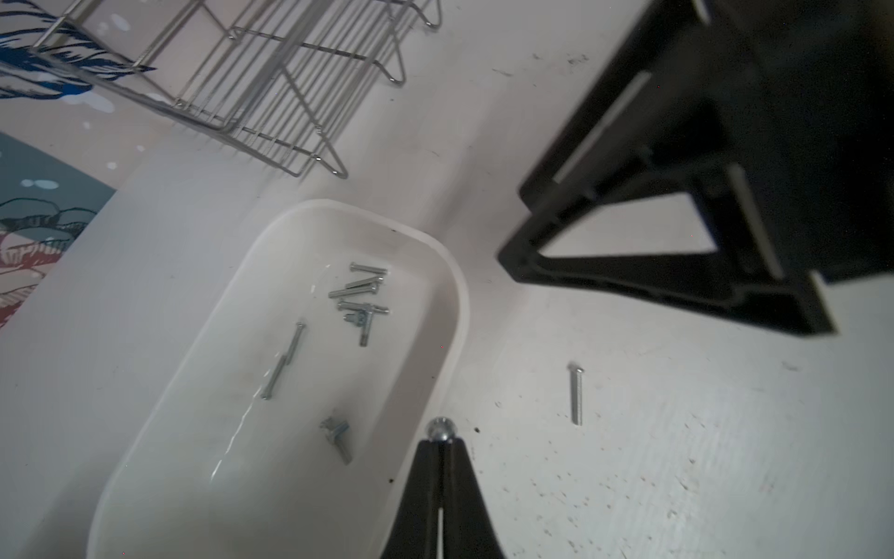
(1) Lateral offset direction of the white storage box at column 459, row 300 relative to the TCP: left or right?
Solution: I'm going with right.
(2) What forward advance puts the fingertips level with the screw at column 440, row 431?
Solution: 5 millimeters more.
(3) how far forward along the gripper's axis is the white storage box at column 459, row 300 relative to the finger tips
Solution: 85 millimeters from the fingertips.
